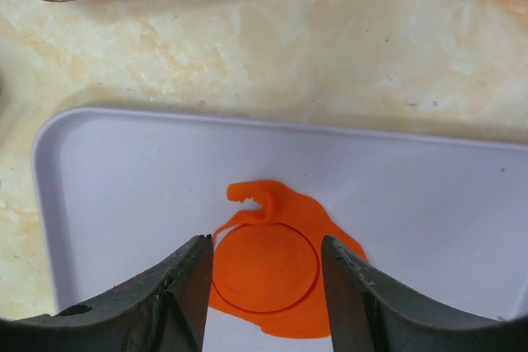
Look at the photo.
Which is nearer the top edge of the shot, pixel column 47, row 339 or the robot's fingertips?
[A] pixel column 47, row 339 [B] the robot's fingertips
B
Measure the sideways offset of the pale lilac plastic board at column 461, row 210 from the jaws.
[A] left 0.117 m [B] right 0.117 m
B
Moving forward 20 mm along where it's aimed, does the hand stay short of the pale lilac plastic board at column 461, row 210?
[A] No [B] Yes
B
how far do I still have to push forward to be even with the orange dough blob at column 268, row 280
0.019 m
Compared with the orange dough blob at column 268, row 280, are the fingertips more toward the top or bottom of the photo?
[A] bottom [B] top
B
